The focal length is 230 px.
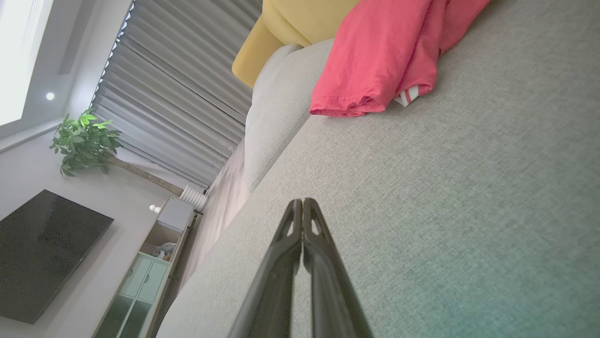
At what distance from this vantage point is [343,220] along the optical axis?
192 mm

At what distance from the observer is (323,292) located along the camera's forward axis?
0.203 feet

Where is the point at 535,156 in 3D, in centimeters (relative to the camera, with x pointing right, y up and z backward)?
(11.8, 1.6, -11.1)

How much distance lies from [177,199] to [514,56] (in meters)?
3.371

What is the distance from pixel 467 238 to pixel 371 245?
58mm

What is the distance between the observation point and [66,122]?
268.4cm

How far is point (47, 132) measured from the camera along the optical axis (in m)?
2.809

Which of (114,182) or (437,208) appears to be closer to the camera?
(437,208)

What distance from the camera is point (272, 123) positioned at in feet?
2.280

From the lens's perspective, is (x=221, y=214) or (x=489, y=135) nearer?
(x=489, y=135)

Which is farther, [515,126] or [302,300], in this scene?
[302,300]

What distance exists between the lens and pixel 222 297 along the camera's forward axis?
0.987 feet

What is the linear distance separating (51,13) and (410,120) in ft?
11.661

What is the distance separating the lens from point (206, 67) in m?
3.208

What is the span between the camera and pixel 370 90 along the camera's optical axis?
0.636 ft

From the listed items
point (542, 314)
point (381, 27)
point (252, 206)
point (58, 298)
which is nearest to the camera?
point (542, 314)

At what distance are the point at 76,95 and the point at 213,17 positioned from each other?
216.8 cm

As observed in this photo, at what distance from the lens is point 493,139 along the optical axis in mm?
130

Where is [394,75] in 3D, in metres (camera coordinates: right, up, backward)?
(0.076, 0.091, -0.184)

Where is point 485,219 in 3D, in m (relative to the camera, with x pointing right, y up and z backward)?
(0.096, -0.016, -0.117)

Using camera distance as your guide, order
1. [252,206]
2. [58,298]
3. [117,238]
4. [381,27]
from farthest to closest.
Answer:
[117,238] > [58,298] > [252,206] > [381,27]

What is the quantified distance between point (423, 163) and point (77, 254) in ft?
9.374

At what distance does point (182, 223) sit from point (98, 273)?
0.902 m
